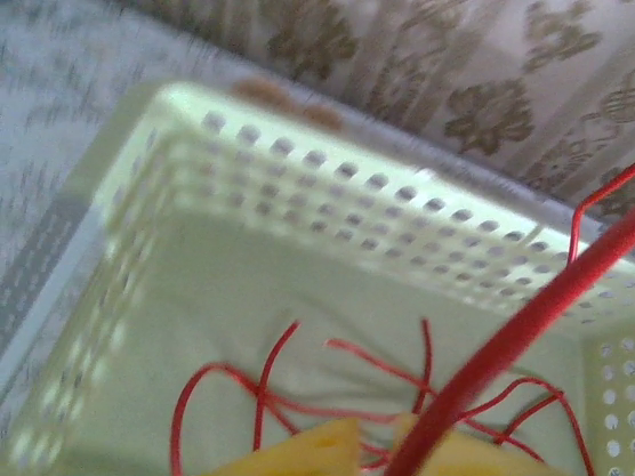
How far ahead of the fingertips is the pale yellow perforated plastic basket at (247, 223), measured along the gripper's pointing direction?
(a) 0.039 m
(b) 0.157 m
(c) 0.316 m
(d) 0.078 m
(b) 0.157 m
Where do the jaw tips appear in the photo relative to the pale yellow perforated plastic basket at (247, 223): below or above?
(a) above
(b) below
(b) below
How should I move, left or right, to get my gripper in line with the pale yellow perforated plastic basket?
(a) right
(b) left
(b) left
